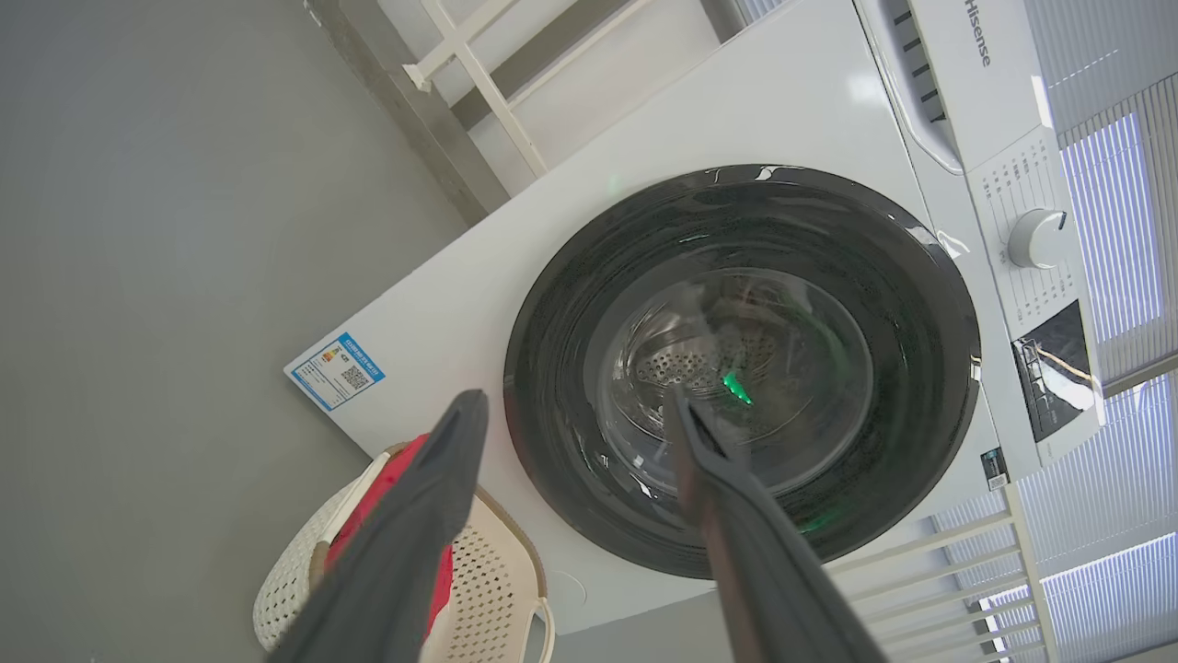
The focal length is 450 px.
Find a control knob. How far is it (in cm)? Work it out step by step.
Pixel: (1034, 237)
Endpoints: (1038, 208), (1038, 268)
Apparent span = 268 - 208 = 60 px
Actual span: about 5.3 cm
Distance = focal length * actual span / apparent span = 450 * 5.3 / 60 = 39.8 cm
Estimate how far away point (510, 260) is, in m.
0.435
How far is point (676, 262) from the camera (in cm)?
41.2
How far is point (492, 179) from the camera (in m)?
1.020
